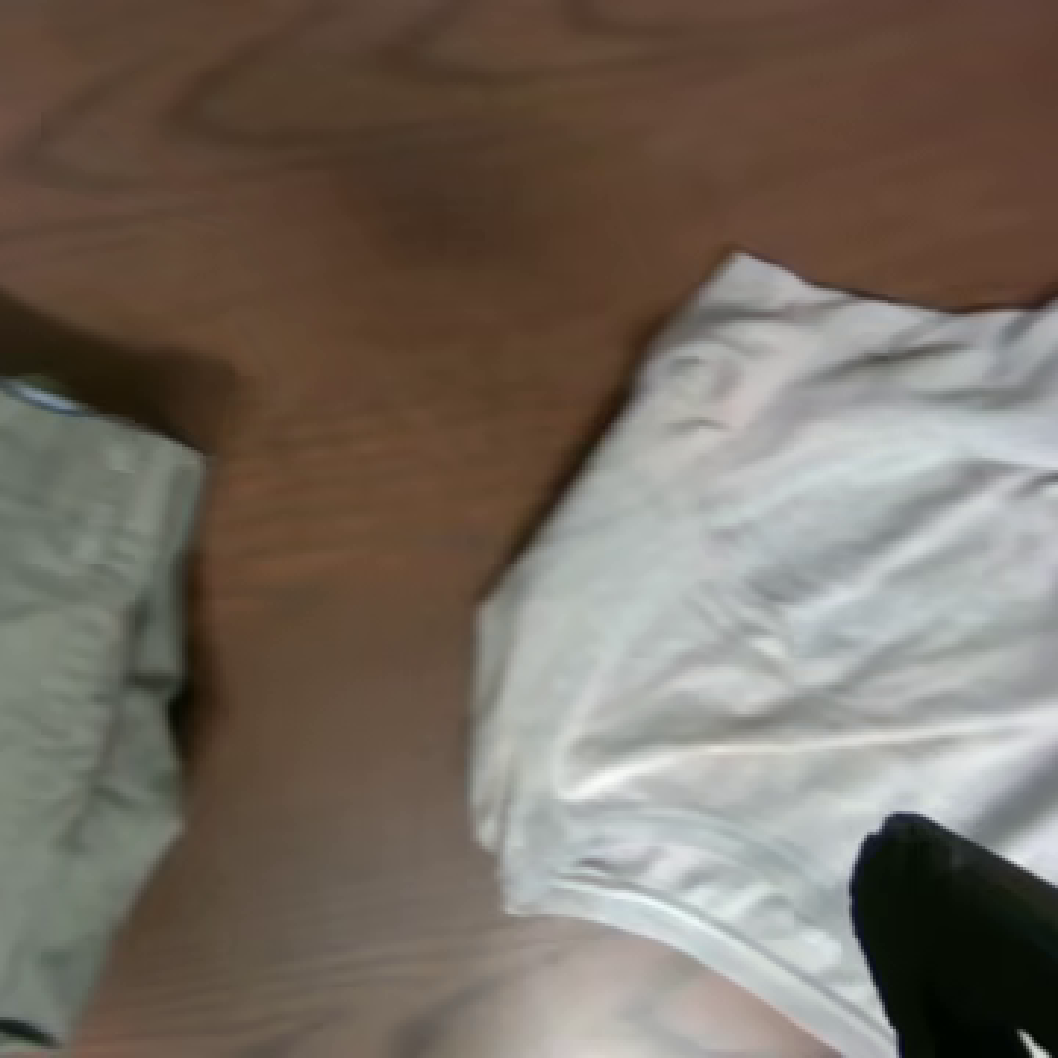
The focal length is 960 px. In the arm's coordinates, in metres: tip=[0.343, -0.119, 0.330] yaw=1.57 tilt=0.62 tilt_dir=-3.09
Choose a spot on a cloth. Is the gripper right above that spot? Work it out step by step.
Cloth: at (936, 571)
Where the gripper would land: (451, 728)
Offset right in the image ≈ 0.218 m
Offset up in the image ≈ 0.070 m
Image right, in the arm's axes = (cos(yaw), sin(yaw)) = (cos(1.57), sin(1.57)) = (0.001, 1.000)
Image up, in the arm's axes = (-sin(yaw), cos(yaw)) = (-1.000, 0.001)
Move = offset right * image right + offset up * image up = 0.218 * (0.001, 1.000) + 0.070 * (-1.000, 0.001) = (-0.070, 0.218) m
New position = tip + move = (0.343, -0.119) + (-0.070, 0.218) = (0.273, 0.099) m
Distance to move = sqrt((-0.070)^2 + 0.218^2) = 0.229 m
Lined up (within 0.02 m)? 0.229 >= 0.02, so no
